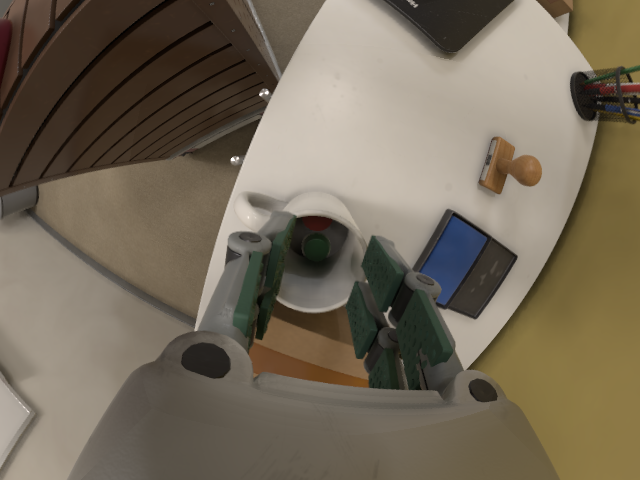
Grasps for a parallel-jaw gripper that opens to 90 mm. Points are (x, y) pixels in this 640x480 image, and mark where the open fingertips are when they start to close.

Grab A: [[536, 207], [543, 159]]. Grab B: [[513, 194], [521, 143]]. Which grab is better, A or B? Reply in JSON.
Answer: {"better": "B", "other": "misses"}

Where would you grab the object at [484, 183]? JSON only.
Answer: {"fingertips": [[508, 196], [523, 141]]}

